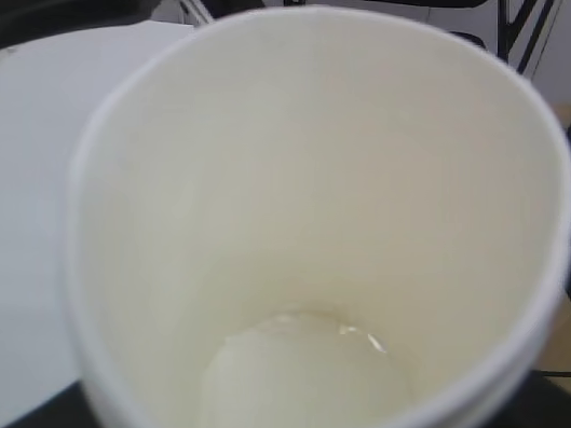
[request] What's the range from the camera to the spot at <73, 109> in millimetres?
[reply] 502
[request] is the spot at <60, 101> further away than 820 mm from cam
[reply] No.
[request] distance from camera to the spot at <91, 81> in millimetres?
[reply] 543
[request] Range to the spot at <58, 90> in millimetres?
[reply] 527
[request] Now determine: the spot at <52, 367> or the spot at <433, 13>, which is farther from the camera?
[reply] spot at <433, 13>
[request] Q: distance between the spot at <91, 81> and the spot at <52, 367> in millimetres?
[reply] 332
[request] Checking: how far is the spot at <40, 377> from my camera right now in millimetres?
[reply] 298
